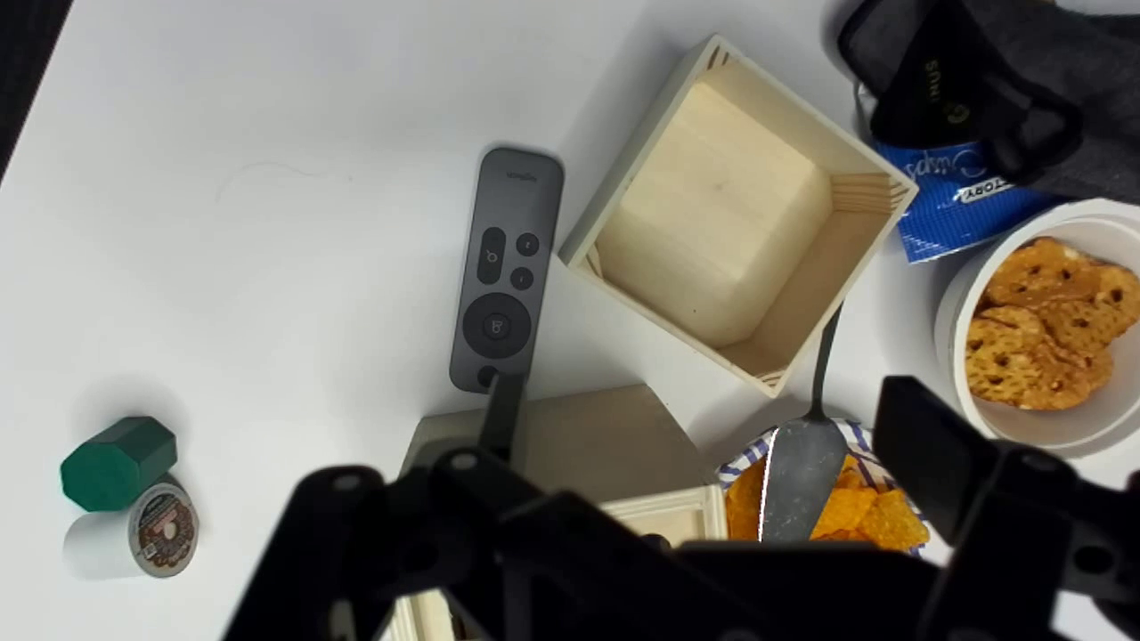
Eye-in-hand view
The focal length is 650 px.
Is the green block at [128, 455] skinnier than 20 mm? Write 1 for yes and 0 for no. 0
For the cracker bowl at [1094, 225] to end up at the white roll at [136, 541], does it shift right or left? left
Is the green block at [128, 455] positioned on the right or on the left of the cracker bowl at [1094, 225], as seen in the image? left
